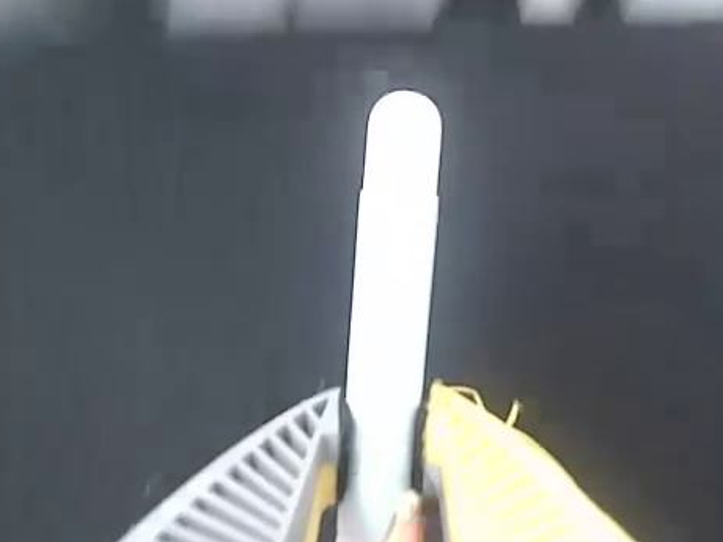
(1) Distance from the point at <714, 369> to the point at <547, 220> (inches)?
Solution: ~4.0 inches.
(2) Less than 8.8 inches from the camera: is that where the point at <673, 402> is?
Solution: No.
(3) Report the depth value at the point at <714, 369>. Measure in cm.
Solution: ~32.1 centimeters.
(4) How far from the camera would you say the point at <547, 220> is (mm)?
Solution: ~343 millimeters.
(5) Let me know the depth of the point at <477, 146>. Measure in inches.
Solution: ~14.0 inches.
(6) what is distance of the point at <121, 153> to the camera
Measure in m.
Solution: ~0.334 meters.
